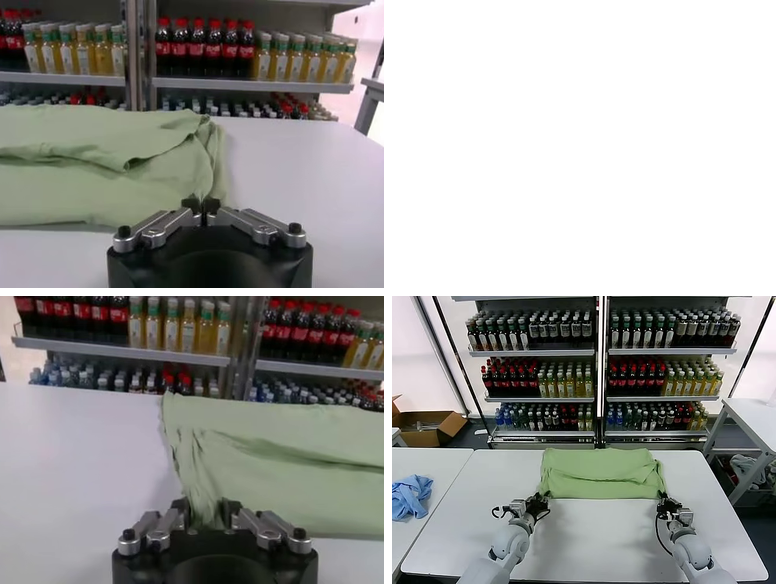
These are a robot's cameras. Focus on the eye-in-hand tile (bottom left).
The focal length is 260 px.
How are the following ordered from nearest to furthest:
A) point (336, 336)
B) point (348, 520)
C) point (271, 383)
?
1. point (348, 520)
2. point (336, 336)
3. point (271, 383)

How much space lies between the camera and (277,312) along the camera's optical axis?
1.057 m

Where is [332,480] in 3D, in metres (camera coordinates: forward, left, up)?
(0.289, -0.158, -0.046)

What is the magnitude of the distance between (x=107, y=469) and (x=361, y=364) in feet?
4.273

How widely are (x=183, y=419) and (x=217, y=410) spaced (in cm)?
6.6

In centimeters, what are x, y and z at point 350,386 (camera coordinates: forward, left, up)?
(137.6, -84.2, 28.5)

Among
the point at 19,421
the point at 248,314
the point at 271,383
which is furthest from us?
the point at 271,383

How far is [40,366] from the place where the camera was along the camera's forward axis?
1584 mm

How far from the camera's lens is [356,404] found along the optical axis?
1.246m

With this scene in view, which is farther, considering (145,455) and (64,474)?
(145,455)

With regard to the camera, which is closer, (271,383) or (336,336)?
(336,336)

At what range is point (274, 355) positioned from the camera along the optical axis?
1143 mm

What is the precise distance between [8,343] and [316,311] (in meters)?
1.713

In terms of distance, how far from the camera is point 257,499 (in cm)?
25.7

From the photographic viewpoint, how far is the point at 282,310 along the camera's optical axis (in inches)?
41.82

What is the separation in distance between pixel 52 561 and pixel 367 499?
0.300 meters

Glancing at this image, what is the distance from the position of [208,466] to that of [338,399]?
1216mm

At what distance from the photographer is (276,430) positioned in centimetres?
37.2

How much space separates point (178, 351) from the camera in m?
1.103

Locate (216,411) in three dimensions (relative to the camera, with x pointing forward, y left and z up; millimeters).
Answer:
(398, -38, 42)

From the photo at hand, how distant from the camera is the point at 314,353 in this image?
1.147 meters

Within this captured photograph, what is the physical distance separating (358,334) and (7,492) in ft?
4.445
